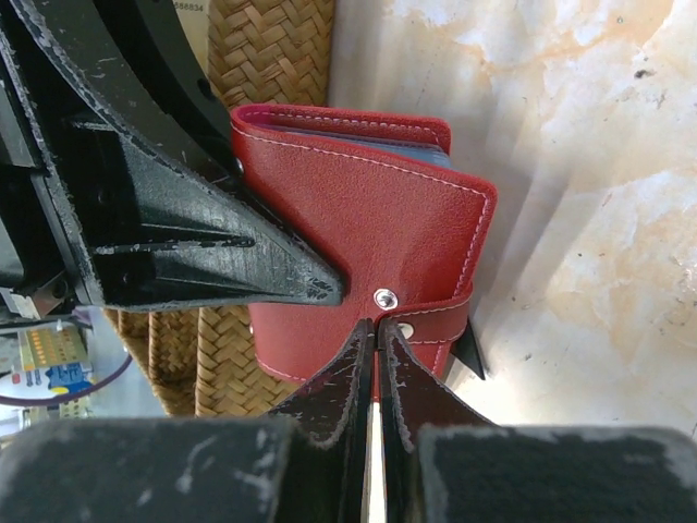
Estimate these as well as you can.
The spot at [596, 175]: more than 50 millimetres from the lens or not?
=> Yes
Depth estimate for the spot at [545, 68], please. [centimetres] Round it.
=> 14 centimetres
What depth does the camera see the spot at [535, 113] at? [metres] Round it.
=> 0.14 metres
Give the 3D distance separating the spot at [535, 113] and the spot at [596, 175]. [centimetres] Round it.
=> 3 centimetres
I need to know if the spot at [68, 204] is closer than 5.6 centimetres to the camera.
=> No
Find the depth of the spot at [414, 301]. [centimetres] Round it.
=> 15 centimetres
